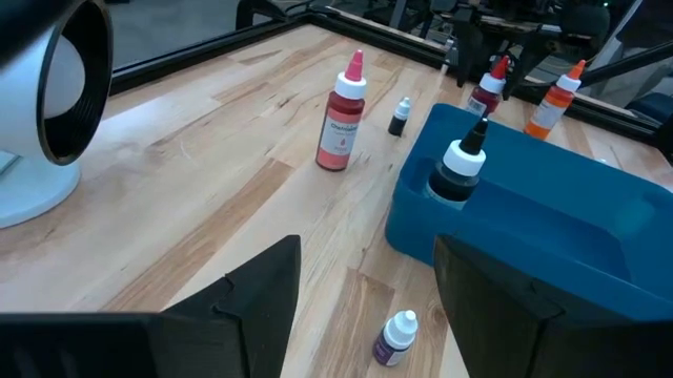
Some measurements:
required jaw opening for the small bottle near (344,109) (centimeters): 3
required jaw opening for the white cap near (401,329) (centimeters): 2
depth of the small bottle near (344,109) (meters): 0.31
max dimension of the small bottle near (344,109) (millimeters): 118
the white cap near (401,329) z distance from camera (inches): 8
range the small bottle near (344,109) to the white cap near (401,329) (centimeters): 20
